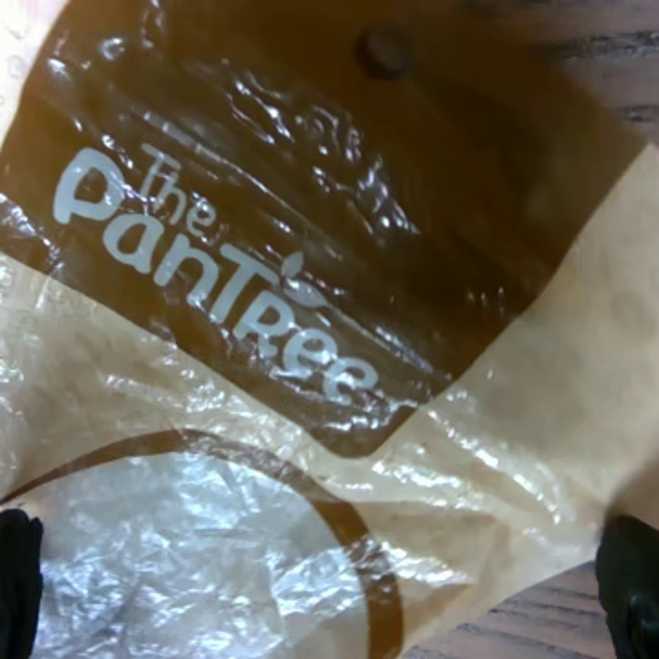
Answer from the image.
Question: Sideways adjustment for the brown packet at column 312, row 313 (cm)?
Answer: Left 0.3 cm.

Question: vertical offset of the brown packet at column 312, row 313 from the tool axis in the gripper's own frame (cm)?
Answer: Up 3.5 cm.

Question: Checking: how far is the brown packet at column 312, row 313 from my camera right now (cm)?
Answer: 9.1 cm.

